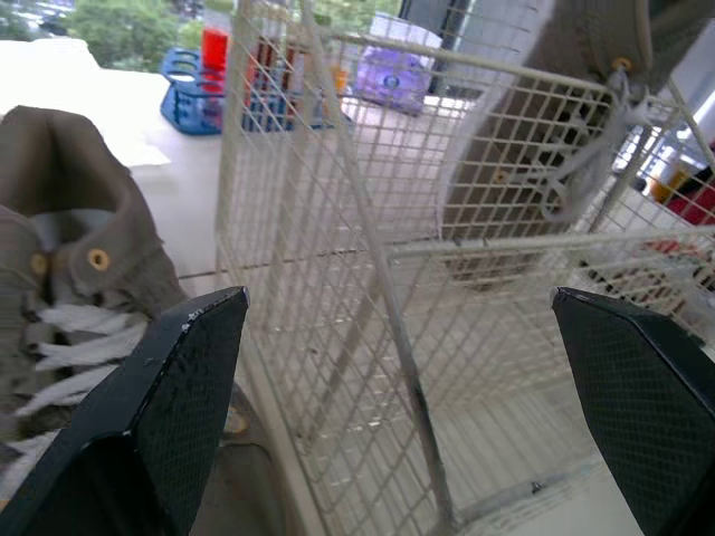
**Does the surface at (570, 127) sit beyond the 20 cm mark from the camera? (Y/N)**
Y.

